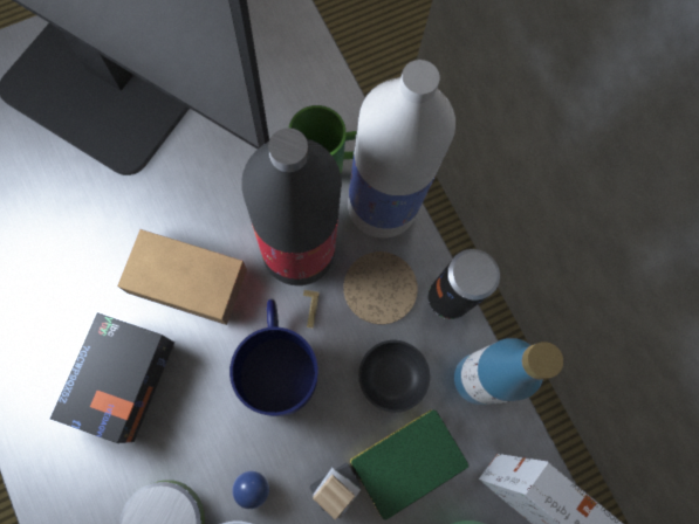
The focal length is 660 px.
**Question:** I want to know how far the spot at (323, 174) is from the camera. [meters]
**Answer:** 0.551m.

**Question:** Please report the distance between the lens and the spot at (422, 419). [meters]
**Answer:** 0.738m.

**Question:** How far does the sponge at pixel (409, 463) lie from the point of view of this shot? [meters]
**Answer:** 0.726m.

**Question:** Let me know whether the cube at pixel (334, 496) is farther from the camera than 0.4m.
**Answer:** Yep.

